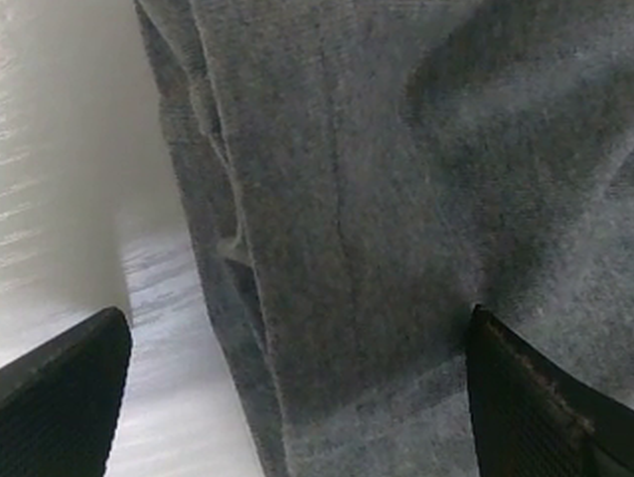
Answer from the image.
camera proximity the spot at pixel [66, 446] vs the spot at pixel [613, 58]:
the spot at pixel [66, 446]
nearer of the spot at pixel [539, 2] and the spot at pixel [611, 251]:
the spot at pixel [539, 2]
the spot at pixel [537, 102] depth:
13.6 centimetres
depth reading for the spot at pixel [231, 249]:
14.0 centimetres
